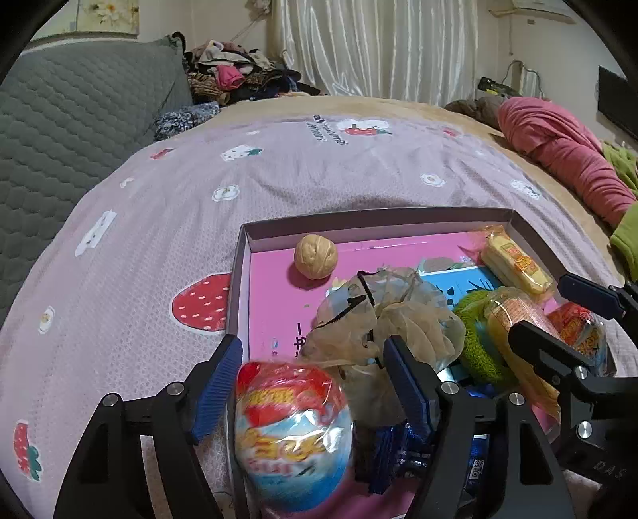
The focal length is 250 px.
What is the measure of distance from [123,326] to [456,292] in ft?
0.91

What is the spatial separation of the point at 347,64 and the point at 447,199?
221.4 cm

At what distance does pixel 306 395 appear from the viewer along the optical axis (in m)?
0.09

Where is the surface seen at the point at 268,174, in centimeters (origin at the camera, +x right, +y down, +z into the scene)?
(-6.2, -13.1, 30.4)

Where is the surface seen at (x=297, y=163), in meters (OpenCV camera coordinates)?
(-0.025, -0.157, 0.326)

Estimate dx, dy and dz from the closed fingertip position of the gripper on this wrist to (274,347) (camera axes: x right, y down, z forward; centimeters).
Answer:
(-2.6, 1.2, 2.2)

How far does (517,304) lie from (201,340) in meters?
0.21

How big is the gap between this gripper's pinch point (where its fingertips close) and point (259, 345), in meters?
0.04

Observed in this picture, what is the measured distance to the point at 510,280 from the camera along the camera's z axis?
168 mm

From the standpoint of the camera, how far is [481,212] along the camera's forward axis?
21.9 cm

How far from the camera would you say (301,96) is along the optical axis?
3.534 ft

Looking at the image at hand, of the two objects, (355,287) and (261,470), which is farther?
(355,287)

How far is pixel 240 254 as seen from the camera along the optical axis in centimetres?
17.9

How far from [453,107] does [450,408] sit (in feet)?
5.85

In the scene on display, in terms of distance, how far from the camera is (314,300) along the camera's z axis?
179 mm

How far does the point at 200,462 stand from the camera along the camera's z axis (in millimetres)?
98

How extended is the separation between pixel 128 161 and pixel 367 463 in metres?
0.73

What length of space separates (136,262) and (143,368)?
4.81 inches

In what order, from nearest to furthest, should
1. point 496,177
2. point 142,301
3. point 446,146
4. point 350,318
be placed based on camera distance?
point 350,318 < point 142,301 < point 496,177 < point 446,146

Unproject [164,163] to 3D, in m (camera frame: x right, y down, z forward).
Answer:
(-0.293, -0.214, 0.381)

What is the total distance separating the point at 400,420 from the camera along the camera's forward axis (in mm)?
99

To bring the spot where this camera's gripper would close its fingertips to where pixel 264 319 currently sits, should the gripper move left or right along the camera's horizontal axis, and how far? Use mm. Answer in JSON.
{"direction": "left", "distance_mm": 35}

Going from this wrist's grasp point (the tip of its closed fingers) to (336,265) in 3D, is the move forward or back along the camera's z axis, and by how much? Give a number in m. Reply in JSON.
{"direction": "forward", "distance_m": 0.069}

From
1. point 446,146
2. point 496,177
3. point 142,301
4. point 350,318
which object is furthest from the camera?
point 446,146

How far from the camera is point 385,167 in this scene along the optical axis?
31.7 cm

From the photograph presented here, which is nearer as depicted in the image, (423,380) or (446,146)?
(423,380)
